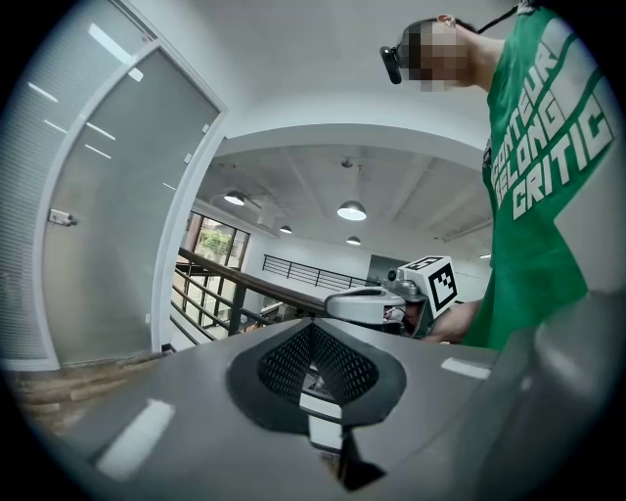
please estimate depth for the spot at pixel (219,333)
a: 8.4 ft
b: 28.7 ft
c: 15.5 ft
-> c
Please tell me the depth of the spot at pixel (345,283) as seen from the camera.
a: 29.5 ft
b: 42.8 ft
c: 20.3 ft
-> c
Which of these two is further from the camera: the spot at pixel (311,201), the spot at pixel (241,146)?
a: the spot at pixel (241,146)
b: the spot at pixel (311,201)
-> b
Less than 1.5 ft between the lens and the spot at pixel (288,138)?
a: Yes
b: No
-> b
